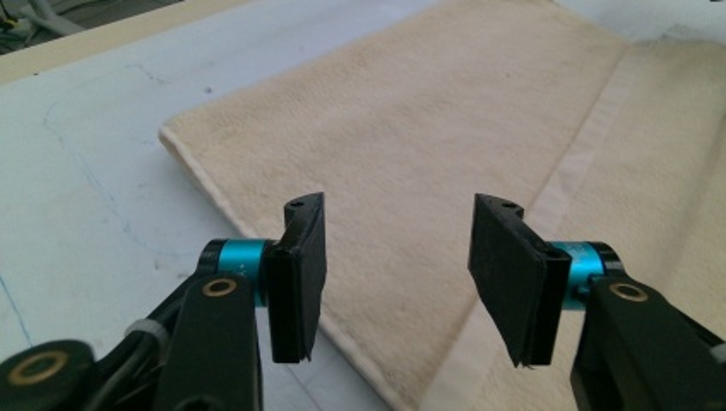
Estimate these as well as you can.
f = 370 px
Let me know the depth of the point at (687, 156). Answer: 24.7 cm.
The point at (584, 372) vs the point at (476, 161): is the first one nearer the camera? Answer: Yes.
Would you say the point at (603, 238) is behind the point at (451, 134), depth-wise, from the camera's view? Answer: No.
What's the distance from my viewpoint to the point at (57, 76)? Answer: 26.0 cm.
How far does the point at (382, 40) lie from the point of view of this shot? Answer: 30.9 cm.
